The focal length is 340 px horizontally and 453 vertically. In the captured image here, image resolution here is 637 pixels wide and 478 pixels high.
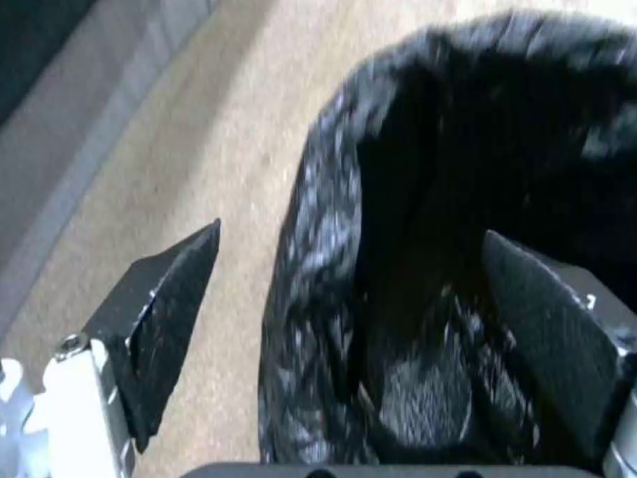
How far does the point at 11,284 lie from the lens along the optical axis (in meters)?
0.389

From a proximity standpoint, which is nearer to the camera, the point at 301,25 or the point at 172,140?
the point at 172,140

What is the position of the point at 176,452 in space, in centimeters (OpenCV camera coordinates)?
(-15.2, 17.1, 36.8)

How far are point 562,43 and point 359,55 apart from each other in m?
0.424

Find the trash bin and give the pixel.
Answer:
(324, 220)

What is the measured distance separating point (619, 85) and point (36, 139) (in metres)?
0.505

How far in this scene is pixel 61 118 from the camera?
0.394 m

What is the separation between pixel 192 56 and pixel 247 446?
46.7 cm

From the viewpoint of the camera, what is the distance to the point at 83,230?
1.524 feet

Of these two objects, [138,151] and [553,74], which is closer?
[553,74]

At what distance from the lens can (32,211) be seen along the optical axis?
1.280 feet

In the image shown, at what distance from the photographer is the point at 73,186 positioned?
0.436 m

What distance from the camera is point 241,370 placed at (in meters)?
0.398

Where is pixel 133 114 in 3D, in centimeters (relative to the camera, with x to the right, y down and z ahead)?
(-26.9, -13.6, 50.4)

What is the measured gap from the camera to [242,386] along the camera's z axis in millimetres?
391

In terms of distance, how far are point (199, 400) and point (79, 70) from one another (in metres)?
0.315

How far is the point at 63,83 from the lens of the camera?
0.383m

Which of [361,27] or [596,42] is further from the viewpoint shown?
[361,27]
